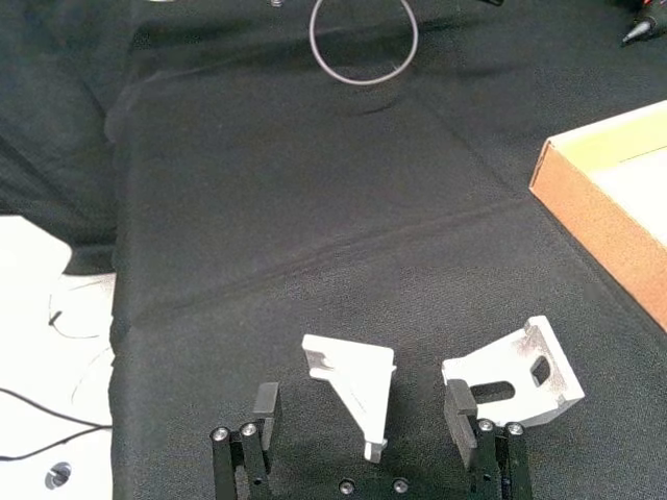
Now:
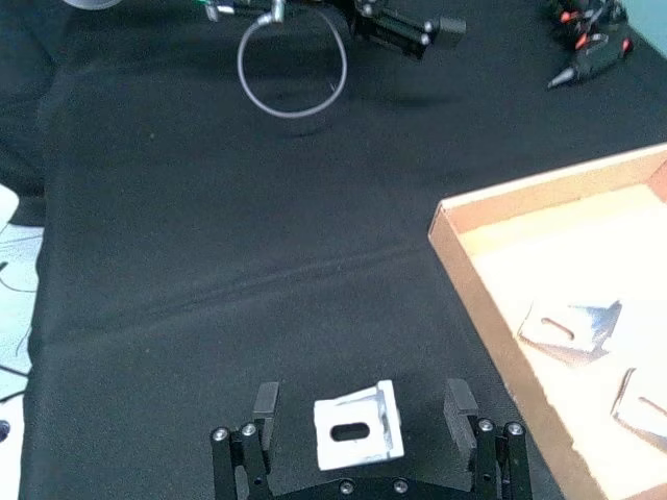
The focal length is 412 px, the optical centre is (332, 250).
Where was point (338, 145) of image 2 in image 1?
[411, 115]
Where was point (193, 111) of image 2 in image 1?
[258, 102]
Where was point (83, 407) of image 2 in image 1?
[178, 387]
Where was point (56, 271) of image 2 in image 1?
[137, 254]
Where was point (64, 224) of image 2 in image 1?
[141, 211]
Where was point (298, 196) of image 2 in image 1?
[379, 164]
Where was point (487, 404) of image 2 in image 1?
[648, 355]
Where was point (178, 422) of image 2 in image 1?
[285, 396]
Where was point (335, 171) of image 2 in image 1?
[413, 138]
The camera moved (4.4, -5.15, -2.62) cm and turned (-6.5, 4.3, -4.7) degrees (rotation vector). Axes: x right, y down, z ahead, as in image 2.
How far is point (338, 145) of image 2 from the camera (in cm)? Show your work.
In image 1: (411, 115)
Lens distortion: small
Corrected for the turn = (411, 115) rotated by (6.5, -4.3, 4.7) degrees = (395, 69)
Disparity in y = 69 - 145 = -76 px
Pixels from centre = 69 - 250 = -181 px
Depth = (focal length * move down - pixels from centre * move ahead) / disparity = (412 * (-5.15) - (-181) * (-2.62)) / (-76) = (-2121.8 - 474.22) / (-76) = -2596.02 / (-76) = 34.2 cm
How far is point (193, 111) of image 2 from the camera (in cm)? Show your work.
In image 1: (258, 102)
Lens distortion: small
Corrected for the turn = (258, 102) rotated by (6.5, -4.3, 4.7) degrees = (236, 36)
Disparity in y = 36 - 111 = -75 px
Pixels from centre = 36 - 250 = -214 px
Depth = (focal length * move down - pixels from centre * move ahead) / disparity = (412 * (-5.15) - (-214) * (-2.62)) / (-75) = (-2121.8 - 560.68) / (-75) = -2682.48 / (-75) = 35.8 cm
